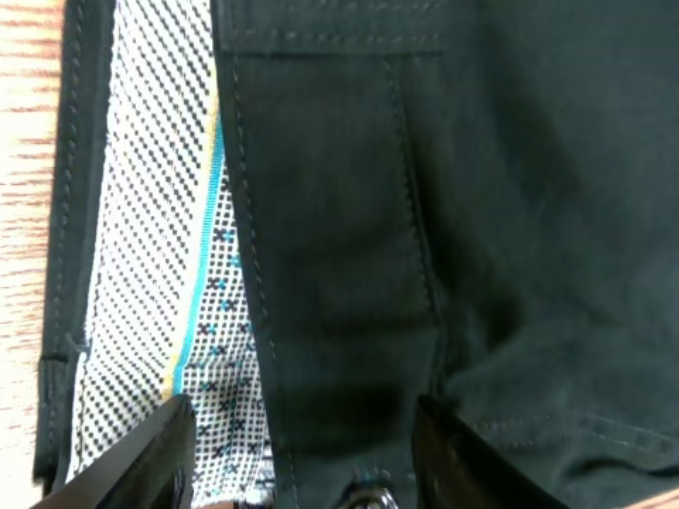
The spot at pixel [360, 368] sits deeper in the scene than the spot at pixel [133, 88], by 0.03 m.
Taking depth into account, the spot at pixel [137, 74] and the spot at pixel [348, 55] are 0.04 m apart.
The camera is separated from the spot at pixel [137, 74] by 0.08 m.
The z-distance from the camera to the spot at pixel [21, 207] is 0.09 m.
